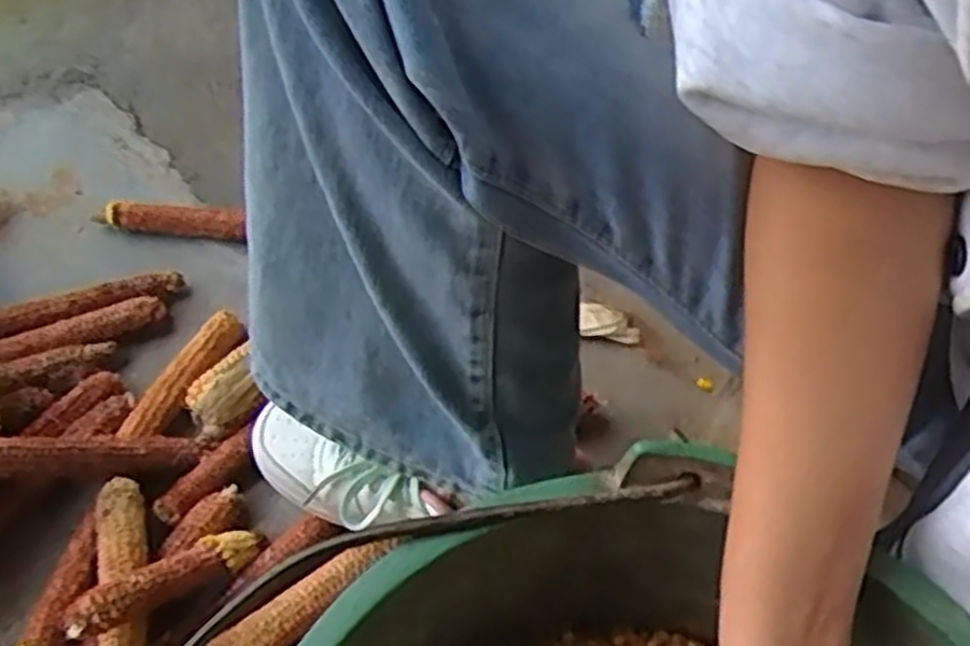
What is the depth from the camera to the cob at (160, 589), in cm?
53.5
